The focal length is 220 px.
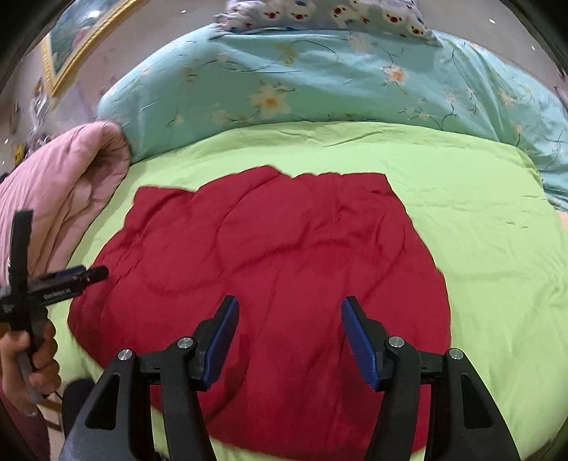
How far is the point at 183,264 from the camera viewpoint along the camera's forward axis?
20.4 centimetres

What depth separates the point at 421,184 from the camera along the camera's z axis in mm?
339

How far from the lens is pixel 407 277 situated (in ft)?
0.516

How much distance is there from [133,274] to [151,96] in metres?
0.585

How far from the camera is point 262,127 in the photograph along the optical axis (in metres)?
0.526

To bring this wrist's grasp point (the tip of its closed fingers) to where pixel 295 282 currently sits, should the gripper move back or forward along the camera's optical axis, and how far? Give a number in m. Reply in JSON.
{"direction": "forward", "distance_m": 0.040}

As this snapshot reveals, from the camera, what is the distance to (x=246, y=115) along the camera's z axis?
1.676 feet

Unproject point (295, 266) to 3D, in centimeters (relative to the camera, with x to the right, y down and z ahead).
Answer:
(0.6, 1.9, 17.9)

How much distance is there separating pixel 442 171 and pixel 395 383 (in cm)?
44.9

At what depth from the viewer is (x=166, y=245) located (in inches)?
9.37

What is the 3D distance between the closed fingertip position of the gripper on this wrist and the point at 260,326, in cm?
4.1

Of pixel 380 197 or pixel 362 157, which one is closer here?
pixel 380 197

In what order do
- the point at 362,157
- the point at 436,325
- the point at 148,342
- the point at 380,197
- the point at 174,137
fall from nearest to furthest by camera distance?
1. the point at 436,325
2. the point at 148,342
3. the point at 380,197
4. the point at 362,157
5. the point at 174,137

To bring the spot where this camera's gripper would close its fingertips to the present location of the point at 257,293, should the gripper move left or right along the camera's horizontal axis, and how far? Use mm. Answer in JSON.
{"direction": "left", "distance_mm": 25}

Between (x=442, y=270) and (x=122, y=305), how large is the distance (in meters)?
0.387

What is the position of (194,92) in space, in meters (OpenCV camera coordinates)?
(-0.255, -0.413, 0.457)

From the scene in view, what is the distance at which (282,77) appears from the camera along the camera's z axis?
415 mm

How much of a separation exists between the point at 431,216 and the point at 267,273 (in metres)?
0.274

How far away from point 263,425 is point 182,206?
0.980 feet

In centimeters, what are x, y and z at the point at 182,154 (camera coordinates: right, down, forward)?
(-32.4, -27.5, 58.3)

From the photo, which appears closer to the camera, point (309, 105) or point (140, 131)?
point (309, 105)

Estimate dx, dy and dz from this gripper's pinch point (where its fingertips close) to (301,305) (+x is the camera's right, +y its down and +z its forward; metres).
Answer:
(0.009, 0.010, 0.028)

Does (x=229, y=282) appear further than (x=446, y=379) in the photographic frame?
Yes

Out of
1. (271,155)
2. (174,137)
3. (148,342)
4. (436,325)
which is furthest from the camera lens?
(174,137)

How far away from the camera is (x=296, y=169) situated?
1.481ft

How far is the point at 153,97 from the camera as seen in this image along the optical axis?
458mm

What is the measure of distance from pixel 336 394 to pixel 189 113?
0.694 metres
